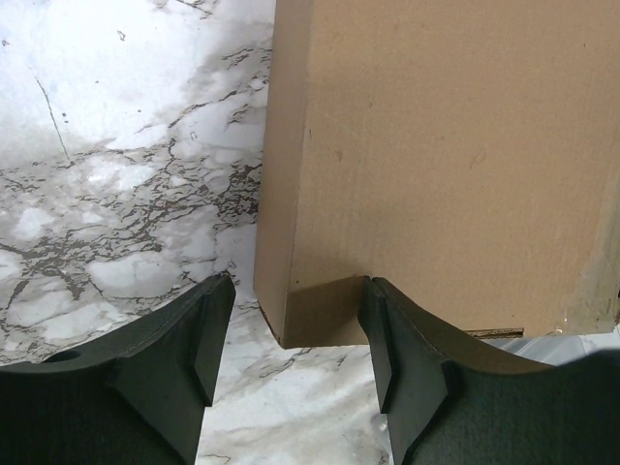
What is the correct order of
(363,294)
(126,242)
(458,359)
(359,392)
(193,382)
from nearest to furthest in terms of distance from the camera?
(458,359)
(193,382)
(363,294)
(126,242)
(359,392)

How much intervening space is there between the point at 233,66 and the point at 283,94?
0.132 ft

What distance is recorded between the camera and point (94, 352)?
76mm

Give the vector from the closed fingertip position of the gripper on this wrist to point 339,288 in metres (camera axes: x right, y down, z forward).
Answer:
(0.017, 0.001, -0.004)

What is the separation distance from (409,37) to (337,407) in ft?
0.658

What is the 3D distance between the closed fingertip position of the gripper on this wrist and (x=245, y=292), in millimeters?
60

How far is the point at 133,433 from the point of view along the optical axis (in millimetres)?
71

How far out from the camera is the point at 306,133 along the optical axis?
13.2 centimetres

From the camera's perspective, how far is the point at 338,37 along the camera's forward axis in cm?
13.1

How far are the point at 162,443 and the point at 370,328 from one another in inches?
3.06

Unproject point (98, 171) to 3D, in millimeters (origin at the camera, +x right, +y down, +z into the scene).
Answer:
(-97, -29, 170)

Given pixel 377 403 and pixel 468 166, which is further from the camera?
pixel 377 403

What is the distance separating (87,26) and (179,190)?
0.078 m

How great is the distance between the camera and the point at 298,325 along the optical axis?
143 millimetres

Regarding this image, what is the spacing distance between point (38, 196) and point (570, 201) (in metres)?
0.240

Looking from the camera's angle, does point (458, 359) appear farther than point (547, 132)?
No

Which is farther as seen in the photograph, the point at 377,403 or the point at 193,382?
the point at 377,403

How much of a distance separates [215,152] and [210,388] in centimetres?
11.0

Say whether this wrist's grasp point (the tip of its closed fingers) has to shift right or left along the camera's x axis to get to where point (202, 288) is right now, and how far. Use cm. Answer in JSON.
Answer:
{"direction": "left", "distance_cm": 3.0}

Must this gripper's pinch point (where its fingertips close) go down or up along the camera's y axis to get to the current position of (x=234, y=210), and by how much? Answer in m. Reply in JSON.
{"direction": "up", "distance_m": 0.032}

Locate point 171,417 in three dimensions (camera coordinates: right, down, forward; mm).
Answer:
(-34, 43, 90)

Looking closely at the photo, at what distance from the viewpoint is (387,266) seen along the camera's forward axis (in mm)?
150

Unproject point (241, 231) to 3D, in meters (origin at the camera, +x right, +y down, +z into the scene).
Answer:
(-0.037, -0.003, 0.194)

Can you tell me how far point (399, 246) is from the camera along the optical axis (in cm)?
15.0

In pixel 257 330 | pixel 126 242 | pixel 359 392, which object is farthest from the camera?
pixel 359 392

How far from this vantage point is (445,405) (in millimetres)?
63

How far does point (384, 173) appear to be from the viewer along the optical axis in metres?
0.143
